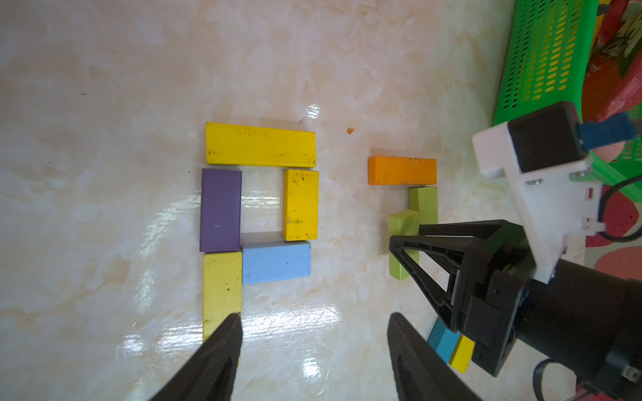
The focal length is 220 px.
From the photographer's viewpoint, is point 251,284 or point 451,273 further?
point 251,284

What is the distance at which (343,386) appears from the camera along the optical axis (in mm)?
238

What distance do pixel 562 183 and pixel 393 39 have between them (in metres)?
0.211

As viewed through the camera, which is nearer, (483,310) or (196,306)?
(483,310)

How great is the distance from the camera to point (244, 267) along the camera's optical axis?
0.183 m

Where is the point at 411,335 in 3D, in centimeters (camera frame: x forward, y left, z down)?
(7.8, -3.3, 4.5)

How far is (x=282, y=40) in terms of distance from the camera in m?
0.205

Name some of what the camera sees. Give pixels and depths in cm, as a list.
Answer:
- long yellow block (259, 144): 18.5 cm
- purple block (221, 209): 17.5 cm
- short yellow block (300, 204): 20.0 cm
- yellow stem block (223, 284): 17.8 cm
- light blue block (276, 261): 19.3 cm

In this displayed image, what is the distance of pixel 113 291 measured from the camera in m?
0.163

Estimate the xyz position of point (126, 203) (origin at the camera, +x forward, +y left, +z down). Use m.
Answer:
(0.164, 0.140, 0.004)

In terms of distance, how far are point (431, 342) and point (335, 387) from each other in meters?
0.131

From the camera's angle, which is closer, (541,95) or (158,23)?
(158,23)

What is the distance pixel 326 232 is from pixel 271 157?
0.089 metres

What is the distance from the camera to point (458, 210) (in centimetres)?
29.8

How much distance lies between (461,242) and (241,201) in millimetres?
177

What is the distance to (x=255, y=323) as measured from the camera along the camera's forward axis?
0.663 feet

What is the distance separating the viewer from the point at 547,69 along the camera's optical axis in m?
0.259

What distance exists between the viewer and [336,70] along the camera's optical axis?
0.226 m
